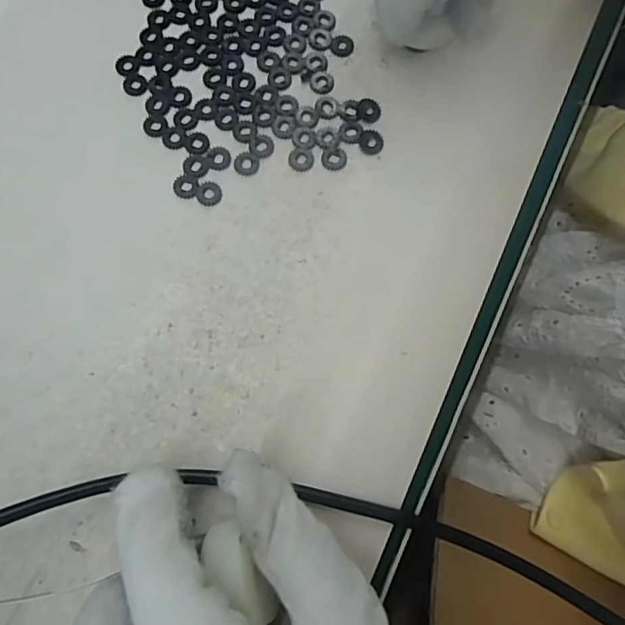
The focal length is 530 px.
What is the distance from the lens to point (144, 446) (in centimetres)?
19.5

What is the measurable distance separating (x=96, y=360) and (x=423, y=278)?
132mm

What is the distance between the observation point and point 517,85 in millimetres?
233

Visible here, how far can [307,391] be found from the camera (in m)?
0.201

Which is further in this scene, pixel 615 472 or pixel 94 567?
pixel 615 472

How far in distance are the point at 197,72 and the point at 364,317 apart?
0.133 meters

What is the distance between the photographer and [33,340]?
0.202 meters

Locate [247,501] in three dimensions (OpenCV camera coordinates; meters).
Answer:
(-0.019, 0.055, 0.159)

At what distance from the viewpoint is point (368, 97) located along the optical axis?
231 mm

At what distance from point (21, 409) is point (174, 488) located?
0.075 meters

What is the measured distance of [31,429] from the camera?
0.640 feet

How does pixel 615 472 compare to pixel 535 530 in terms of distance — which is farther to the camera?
pixel 535 530

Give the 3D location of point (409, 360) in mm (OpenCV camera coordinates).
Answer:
(37, 18, 207)

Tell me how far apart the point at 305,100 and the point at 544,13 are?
0.116 metres

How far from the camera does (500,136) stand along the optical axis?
0.228m

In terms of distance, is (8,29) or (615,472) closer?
(8,29)

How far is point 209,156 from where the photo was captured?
0.724ft

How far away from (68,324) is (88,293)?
0.014 metres

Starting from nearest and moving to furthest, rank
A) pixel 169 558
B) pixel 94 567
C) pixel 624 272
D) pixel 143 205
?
pixel 169 558
pixel 94 567
pixel 143 205
pixel 624 272

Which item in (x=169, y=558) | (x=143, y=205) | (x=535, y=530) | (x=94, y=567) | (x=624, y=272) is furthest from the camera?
(x=535, y=530)

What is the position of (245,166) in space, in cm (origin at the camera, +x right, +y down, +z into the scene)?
(-2.9, -6.2, 22.1)

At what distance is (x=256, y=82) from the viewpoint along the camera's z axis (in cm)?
22.9

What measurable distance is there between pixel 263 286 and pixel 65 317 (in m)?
0.079
